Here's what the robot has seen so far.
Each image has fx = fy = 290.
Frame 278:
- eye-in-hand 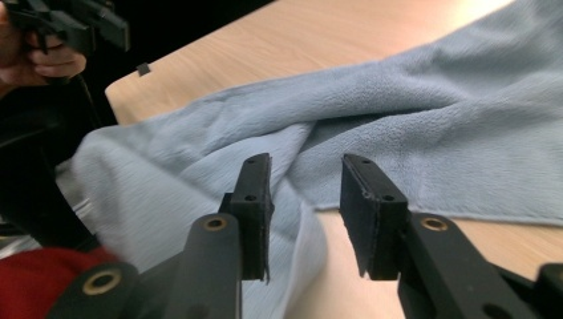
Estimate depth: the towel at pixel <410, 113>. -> 27.8 cm
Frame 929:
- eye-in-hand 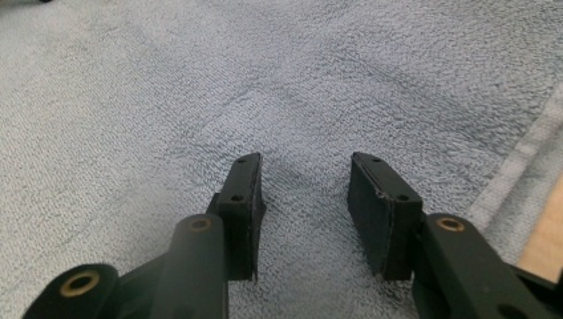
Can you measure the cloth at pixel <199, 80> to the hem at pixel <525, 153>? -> 15.5 cm
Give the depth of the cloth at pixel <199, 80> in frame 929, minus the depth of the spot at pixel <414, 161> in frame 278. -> -6.8 cm
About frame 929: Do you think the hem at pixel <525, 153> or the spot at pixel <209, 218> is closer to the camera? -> The spot at pixel <209, 218>
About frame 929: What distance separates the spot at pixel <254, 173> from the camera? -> 8.7 cm
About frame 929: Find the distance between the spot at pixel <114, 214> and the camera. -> 12.5 cm
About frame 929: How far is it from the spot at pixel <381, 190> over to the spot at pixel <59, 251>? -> 13.0 cm
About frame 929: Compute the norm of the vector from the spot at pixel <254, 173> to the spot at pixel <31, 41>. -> 24.6 cm
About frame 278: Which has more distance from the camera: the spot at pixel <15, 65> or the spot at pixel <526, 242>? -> The spot at pixel <15, 65>
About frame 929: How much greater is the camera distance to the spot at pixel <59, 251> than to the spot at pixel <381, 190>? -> 4.4 cm
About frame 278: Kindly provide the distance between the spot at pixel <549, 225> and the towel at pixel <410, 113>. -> 13.7 cm
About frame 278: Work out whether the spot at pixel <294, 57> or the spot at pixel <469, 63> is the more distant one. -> The spot at pixel <294, 57>
